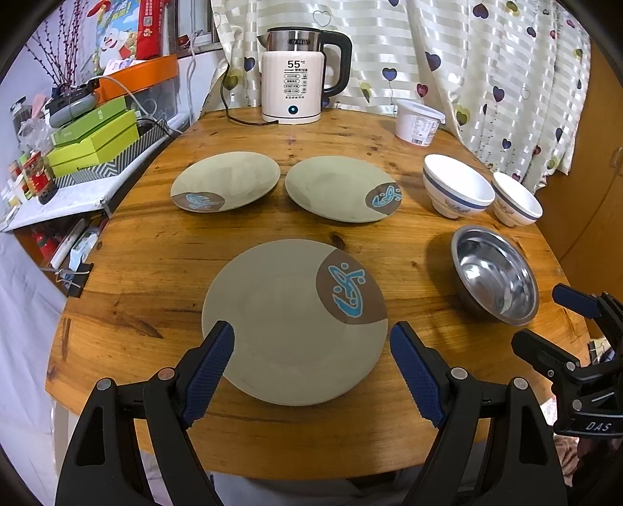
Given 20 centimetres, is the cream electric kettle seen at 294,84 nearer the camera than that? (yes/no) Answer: no
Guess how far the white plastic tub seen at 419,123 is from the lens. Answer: 40.9 centimetres
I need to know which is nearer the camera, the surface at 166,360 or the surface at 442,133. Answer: the surface at 166,360
